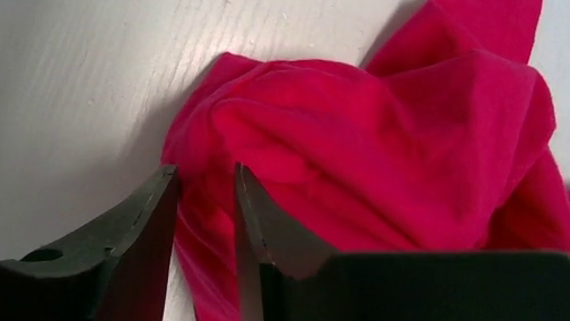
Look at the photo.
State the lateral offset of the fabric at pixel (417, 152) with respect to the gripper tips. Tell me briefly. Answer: That's 8.6cm right.
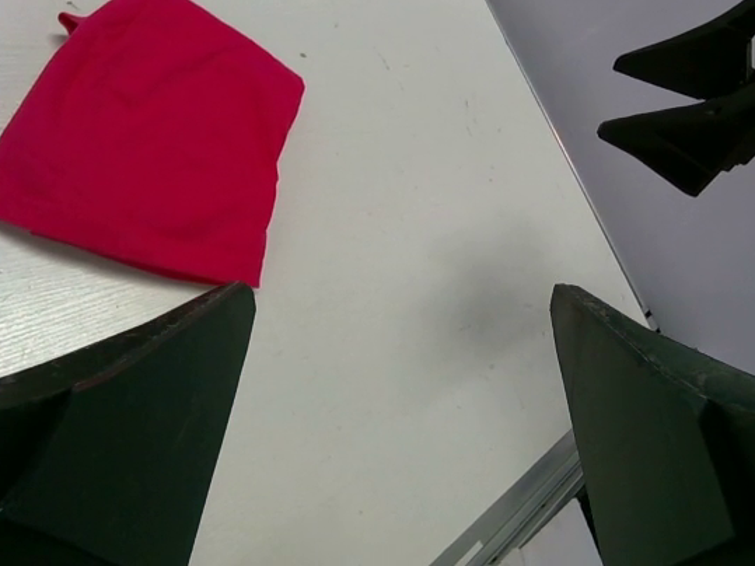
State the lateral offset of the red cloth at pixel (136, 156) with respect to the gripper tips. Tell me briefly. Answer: That's 19.7cm left.
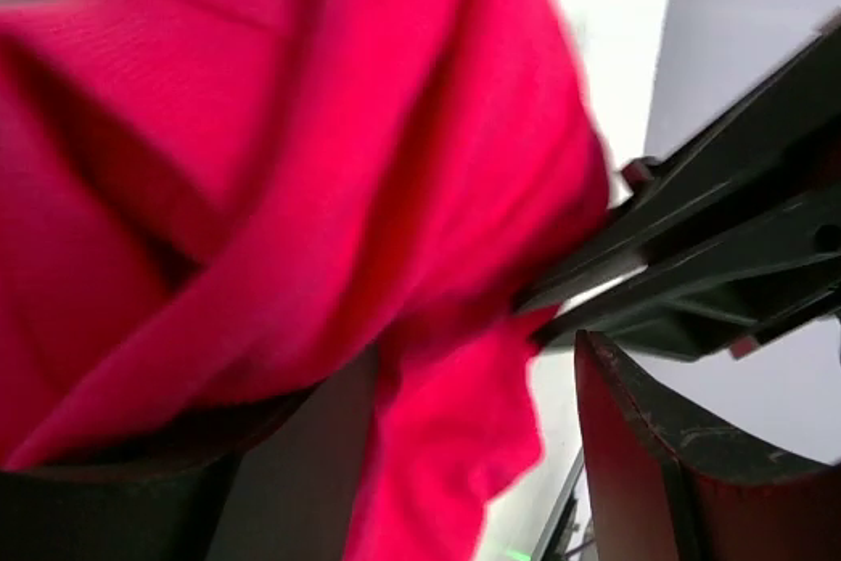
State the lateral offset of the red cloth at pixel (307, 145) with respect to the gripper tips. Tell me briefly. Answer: That's 2.4cm left.
